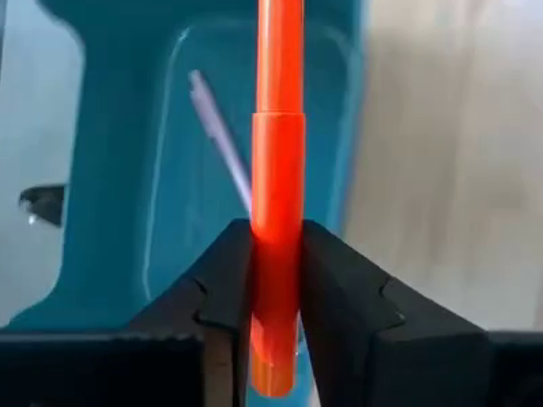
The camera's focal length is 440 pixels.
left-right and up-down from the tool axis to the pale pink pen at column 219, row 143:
27 mm to the left, 40 mm down
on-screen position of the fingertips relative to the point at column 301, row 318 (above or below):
above
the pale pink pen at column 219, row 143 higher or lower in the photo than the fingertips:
higher
